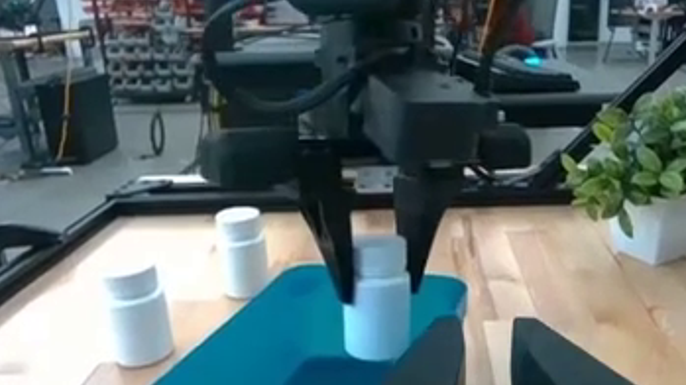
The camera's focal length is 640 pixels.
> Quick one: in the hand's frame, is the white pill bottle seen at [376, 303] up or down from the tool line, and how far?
down: 4.3 in
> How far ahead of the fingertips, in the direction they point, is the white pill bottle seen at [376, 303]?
9.4 in
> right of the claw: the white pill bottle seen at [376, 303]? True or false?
false
